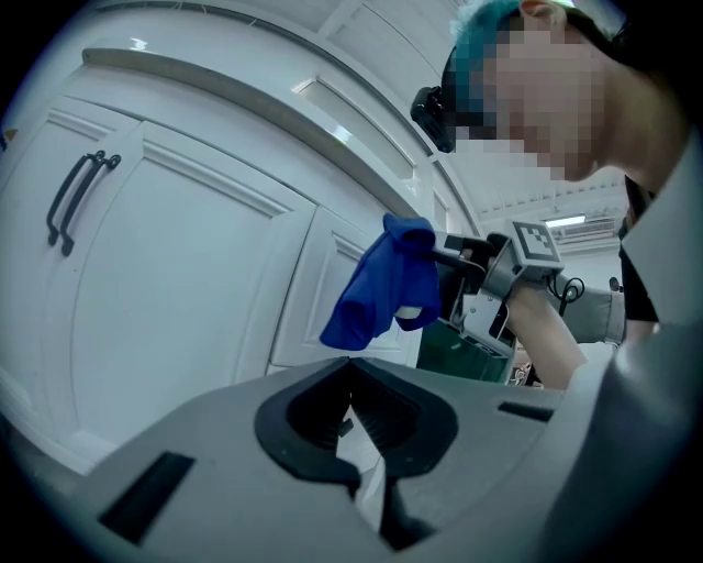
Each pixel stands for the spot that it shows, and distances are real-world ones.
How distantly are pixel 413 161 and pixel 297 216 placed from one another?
2411 millimetres

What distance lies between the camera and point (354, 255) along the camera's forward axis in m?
0.271

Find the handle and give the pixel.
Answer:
[76, 198]

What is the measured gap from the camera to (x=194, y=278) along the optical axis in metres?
0.140

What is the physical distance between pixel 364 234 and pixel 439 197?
276.2 cm

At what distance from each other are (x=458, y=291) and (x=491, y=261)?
54 mm

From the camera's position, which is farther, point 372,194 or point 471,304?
point 372,194

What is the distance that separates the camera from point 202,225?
14.6 cm

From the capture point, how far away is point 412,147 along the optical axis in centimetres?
167.0

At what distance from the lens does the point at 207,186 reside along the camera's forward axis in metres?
0.146

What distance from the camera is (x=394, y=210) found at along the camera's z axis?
13.61 inches

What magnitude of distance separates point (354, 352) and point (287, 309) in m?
0.133

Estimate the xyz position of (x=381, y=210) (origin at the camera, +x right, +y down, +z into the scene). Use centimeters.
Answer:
(6.9, -14.7, 32.9)

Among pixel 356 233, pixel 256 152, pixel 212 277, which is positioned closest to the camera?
pixel 212 277

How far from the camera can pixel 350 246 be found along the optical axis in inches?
10.38

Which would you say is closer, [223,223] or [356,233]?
[223,223]

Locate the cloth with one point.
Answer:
(388, 285)

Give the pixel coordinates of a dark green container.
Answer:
[467,345]

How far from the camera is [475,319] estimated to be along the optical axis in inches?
5.76

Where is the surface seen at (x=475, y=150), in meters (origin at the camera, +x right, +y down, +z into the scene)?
(1.748, -1.810, 1.605)
